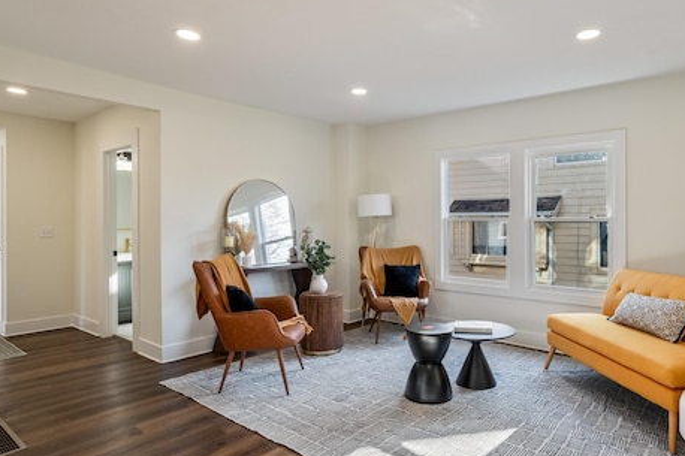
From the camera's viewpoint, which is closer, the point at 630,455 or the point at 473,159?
the point at 630,455

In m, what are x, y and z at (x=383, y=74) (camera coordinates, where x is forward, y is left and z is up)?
(3.76, -0.36, 1.29)

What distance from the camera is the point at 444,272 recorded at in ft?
16.9

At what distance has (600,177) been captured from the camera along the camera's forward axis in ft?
13.2

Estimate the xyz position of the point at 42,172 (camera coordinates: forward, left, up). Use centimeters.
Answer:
(580, 353, 66)

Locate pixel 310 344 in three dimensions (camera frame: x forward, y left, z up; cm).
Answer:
(441, 29, -113)

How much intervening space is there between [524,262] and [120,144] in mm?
4392

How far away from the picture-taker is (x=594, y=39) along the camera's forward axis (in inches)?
114

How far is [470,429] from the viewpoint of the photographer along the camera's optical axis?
2.68 meters

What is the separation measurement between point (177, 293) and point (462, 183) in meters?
3.20

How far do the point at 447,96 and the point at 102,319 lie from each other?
4493mm

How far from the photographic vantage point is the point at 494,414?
113 inches

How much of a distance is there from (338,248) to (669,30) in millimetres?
4035

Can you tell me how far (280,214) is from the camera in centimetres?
521

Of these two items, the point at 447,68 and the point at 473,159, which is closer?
the point at 447,68

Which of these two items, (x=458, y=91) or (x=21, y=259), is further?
(x=21, y=259)

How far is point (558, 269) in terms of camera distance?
4.36 meters

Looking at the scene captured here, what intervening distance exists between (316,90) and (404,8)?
1807mm

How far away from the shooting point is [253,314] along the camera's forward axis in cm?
347

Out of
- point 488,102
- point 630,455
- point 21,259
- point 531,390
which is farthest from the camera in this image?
point 21,259

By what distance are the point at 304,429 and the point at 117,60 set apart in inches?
120

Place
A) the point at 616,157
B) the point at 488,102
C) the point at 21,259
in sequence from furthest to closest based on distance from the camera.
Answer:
the point at 21,259
the point at 488,102
the point at 616,157

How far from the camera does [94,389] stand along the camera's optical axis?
370 centimetres
